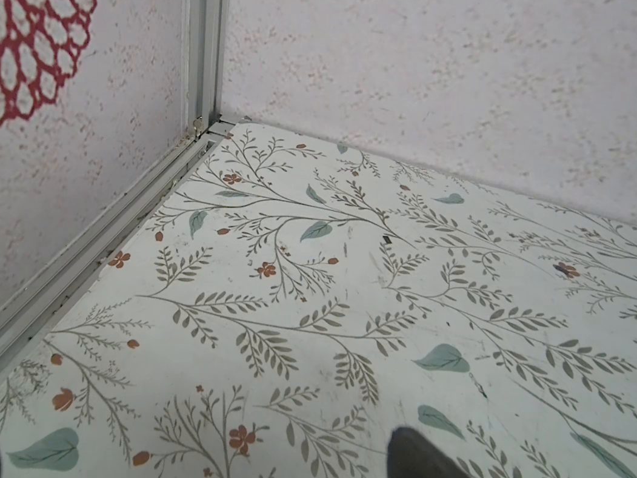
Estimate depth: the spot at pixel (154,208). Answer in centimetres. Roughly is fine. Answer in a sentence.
The camera sees the spot at pixel (154,208) at a depth of 33 centimetres.
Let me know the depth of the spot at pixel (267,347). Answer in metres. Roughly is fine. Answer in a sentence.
The camera is separated from the spot at pixel (267,347) by 0.25 metres.
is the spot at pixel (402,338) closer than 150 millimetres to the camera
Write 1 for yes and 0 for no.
0
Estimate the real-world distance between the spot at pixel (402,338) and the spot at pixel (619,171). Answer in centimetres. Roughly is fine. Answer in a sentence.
The spot at pixel (402,338) and the spot at pixel (619,171) sit about 29 centimetres from each other.
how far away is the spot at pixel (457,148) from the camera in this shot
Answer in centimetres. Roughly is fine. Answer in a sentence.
The spot at pixel (457,148) has a depth from the camera of 46 centimetres.
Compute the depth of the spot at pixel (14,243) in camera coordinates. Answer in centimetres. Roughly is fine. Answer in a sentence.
The z-distance from the camera to the spot at pixel (14,243) is 25 centimetres.
